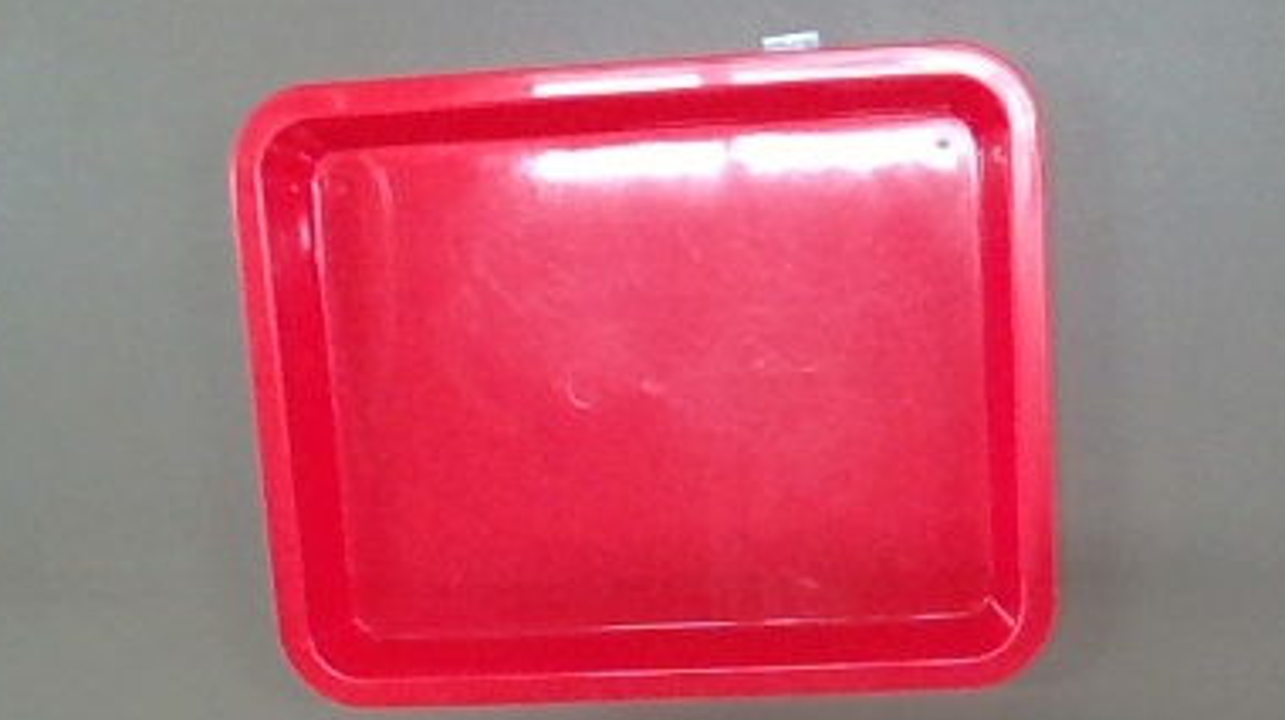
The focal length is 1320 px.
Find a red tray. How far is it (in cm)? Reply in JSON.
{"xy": [654, 360], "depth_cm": 56.5}
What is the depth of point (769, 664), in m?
0.56
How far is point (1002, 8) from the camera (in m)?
0.54
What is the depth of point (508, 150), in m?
0.56
